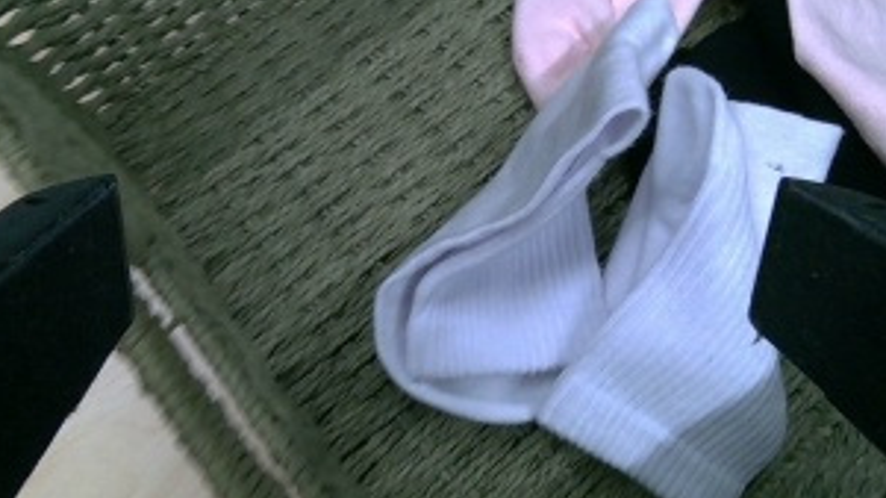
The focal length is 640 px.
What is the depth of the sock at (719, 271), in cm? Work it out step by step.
True size ≈ 12.4 cm
Edges: (639, 483), (780, 114)
Size in the image = sqrt((780 - 639)^2 + (483 - 114)^2) = 395 px
Distance = focal length * true size / size in the image = 640 * 12.4 / 395 = 20.1 cm
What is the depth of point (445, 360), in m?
0.203
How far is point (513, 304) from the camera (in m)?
0.208
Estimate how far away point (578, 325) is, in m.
0.209
